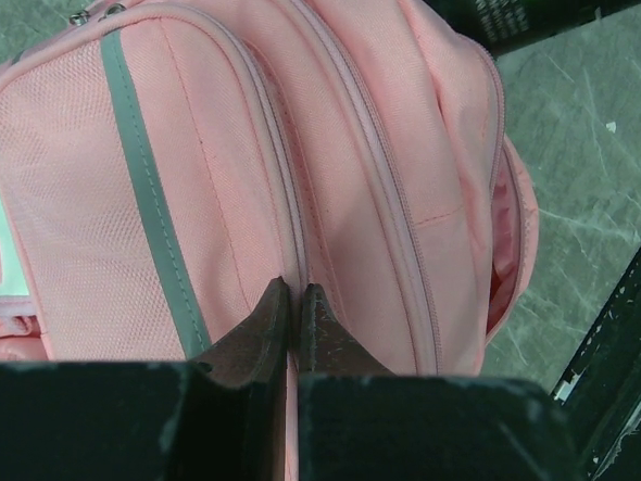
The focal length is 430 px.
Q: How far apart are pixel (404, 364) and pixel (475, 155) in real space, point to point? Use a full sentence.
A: A string stretched from pixel (404, 364) to pixel (475, 155) would measure 9.6 cm.
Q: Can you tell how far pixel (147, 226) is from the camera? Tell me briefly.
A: The depth at pixel (147, 226) is 16.6 cm.
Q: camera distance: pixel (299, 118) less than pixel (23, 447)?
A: No
